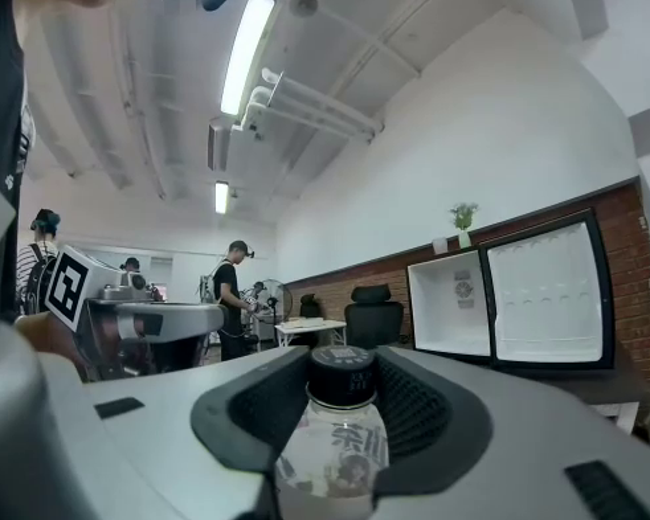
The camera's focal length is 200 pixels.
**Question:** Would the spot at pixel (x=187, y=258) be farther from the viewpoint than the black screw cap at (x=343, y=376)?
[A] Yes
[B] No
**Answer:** [A] Yes

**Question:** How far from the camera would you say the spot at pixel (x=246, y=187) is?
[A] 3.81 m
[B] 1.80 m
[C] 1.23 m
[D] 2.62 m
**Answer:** [A] 3.81 m

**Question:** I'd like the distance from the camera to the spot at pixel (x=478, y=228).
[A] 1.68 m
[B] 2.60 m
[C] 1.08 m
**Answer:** [C] 1.08 m

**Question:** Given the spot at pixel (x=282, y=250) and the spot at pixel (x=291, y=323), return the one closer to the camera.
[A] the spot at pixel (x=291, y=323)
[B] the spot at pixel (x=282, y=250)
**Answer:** [A] the spot at pixel (x=291, y=323)

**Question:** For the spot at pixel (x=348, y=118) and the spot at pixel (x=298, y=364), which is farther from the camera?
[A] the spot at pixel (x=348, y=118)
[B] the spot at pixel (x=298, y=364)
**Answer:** [A] the spot at pixel (x=348, y=118)

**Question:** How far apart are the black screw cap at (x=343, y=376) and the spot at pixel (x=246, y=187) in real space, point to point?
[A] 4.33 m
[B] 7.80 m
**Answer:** [A] 4.33 m

